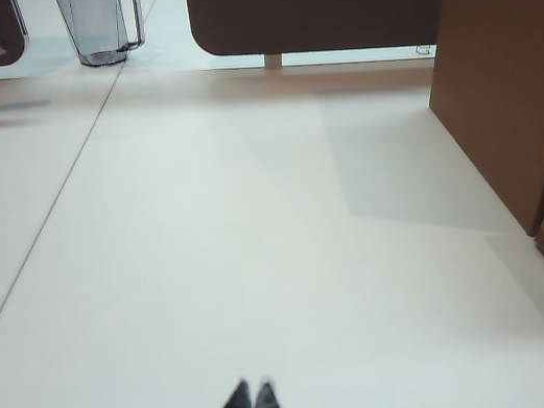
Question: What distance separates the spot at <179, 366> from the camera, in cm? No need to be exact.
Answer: 26 cm

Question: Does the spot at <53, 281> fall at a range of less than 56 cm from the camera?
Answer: yep

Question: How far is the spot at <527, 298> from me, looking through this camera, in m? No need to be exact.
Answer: 0.28 m

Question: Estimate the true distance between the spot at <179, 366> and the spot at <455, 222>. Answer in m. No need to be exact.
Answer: 0.22 m

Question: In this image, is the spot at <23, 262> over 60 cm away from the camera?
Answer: nope

